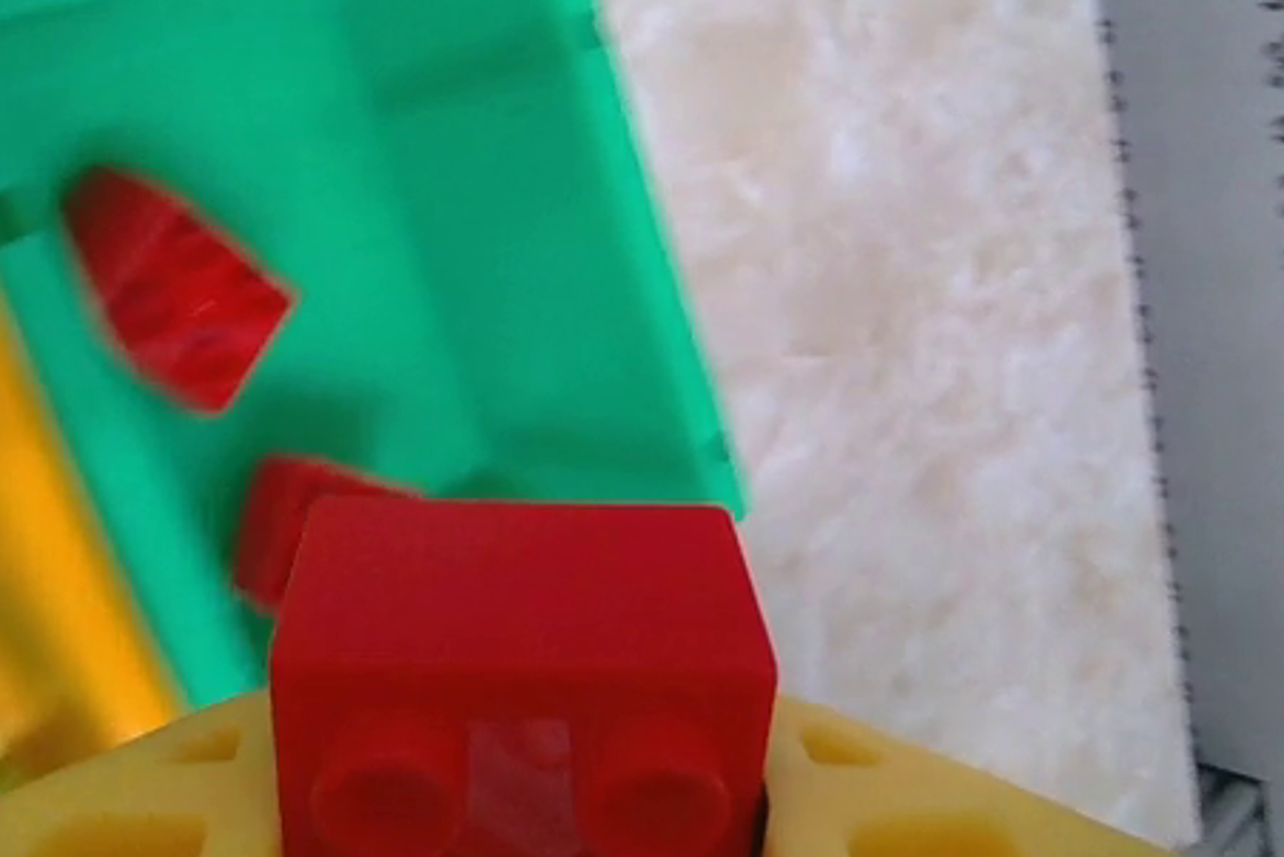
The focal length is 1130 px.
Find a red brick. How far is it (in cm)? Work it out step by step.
Position in the image: (516, 710)
Edge pixels: (277, 750), (767, 750)
Span in pixels = 767 - 277 = 490 px
Actual span ≈ 3.0 cm
Depth = focal length · actual span / span in pixels = 1130 · 3.0 / 490 = 6.9 cm
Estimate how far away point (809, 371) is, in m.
0.37
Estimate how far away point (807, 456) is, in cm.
37.1
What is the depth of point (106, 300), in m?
0.22
